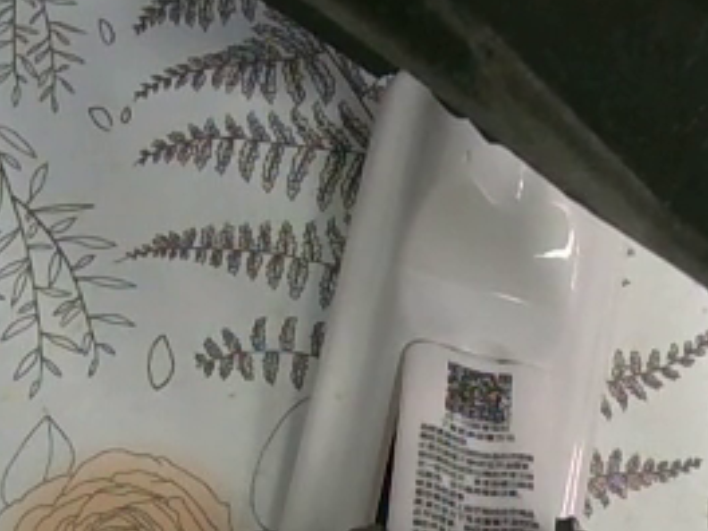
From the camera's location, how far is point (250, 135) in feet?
0.664

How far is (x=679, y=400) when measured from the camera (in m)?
0.193

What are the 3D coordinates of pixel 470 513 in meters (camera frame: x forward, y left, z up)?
(0.145, -0.016, -0.035)

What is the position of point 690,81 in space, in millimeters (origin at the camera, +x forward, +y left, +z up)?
(98, -31, 17)

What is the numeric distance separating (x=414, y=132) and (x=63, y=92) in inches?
2.56

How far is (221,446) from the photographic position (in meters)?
0.185

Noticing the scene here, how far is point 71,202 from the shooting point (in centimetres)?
19.6

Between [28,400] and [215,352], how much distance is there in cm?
3.2

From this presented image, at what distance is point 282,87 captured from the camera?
0.206 m

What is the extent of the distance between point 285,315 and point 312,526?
0.134ft

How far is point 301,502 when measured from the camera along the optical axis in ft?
0.564

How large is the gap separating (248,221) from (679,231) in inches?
4.11

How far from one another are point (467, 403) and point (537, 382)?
1.4cm

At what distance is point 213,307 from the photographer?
192mm

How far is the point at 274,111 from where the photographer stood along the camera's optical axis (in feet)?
0.670

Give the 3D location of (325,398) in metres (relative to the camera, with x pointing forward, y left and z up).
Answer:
(0.173, 0.004, -0.022)

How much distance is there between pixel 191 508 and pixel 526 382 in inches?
2.44

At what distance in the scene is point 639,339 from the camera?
19.7 centimetres

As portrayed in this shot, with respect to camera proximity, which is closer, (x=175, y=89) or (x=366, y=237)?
(x=366, y=237)
